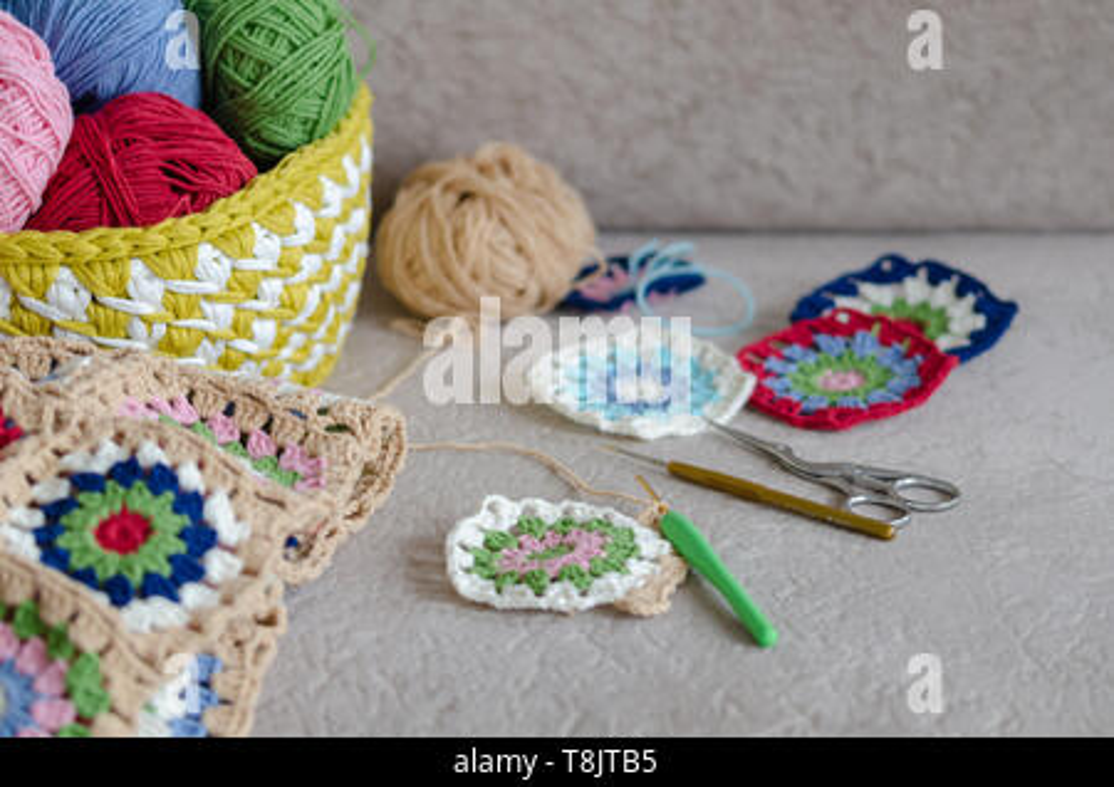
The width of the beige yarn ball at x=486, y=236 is 93 millimetres.
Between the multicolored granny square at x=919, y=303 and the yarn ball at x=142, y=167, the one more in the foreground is the yarn ball.
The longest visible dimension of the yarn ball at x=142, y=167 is 79 millimetres.
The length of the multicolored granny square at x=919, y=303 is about 90 millimetres.
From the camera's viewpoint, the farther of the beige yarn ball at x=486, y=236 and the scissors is the beige yarn ball.
